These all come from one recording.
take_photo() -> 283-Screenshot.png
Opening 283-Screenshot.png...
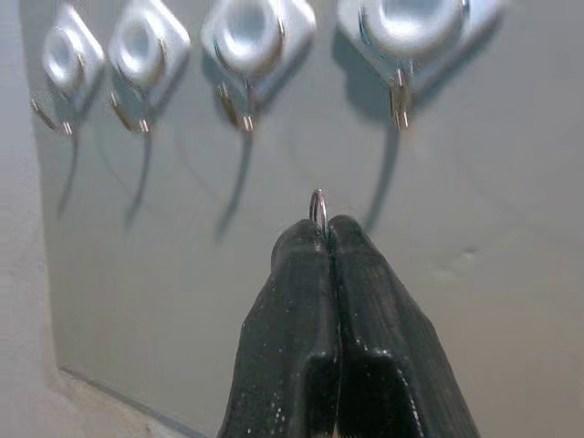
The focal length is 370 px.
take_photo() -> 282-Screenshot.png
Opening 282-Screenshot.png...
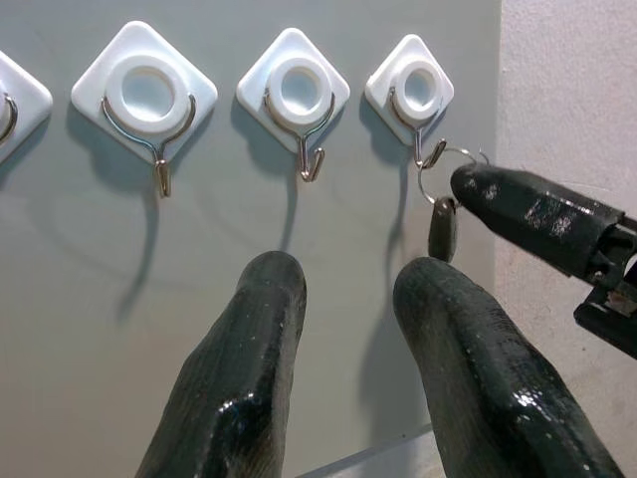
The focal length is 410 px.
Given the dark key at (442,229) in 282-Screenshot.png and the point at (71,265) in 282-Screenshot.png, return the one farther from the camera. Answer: The dark key at (442,229) in 282-Screenshot.png
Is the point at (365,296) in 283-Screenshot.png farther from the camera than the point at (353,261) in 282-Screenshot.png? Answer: Nope
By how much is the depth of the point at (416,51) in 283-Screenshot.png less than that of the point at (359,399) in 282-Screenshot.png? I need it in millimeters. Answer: 108 millimeters
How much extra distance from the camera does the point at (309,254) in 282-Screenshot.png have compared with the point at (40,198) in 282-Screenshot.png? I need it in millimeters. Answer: 50 millimeters
